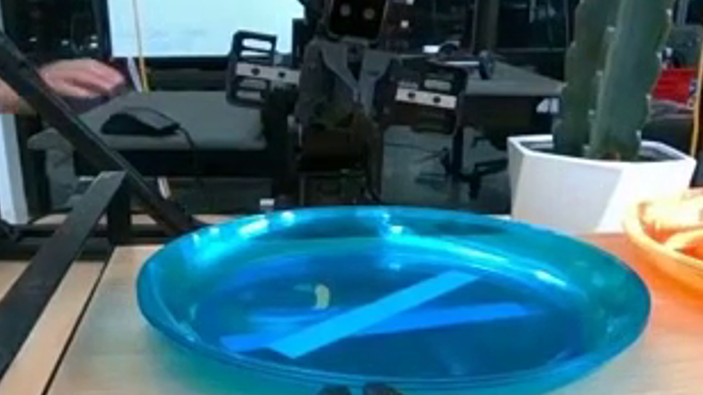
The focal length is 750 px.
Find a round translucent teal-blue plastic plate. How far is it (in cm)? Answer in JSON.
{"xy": [407, 297], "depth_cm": 25.7}
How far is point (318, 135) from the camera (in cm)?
72.3
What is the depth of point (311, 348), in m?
0.22
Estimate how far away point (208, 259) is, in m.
0.27
